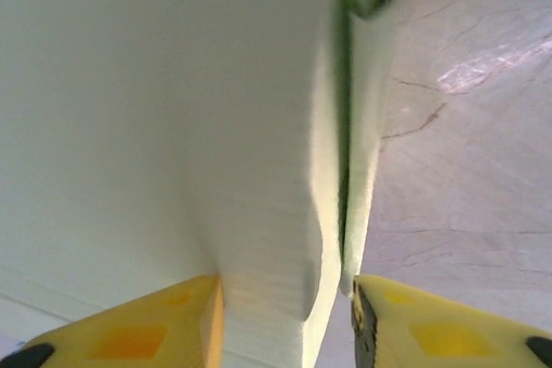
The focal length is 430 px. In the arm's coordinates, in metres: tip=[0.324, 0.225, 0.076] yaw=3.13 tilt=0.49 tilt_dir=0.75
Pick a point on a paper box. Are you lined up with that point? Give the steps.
Paper box: at (134, 92)
Going straight down, the gripper lands at: (288, 292)
Error right in the picture ≈ -0.037 m
Error up in the picture ≈ 0.037 m
Picture right, in the arm's axes = (cos(yaw), sin(yaw)) = (cos(3.13), sin(3.13)) = (-1.000, 0.012)
Picture up, in the arm's axes = (-sin(yaw), cos(yaw)) = (-0.012, -1.000)
Move = error right · picture right + error up · picture up = -0.037 · (-1.000, 0.012) + 0.037 · (-0.012, -1.000) = (0.037, -0.037) m
Target = tip + move = (0.324, 0.225) + (0.037, -0.037) = (0.361, 0.188) m
Length of the move = √(0.037² + (-0.037)²) = 0.052 m
Lined up (within 0.02 m)? 0.052 ≥ 0.02, so no
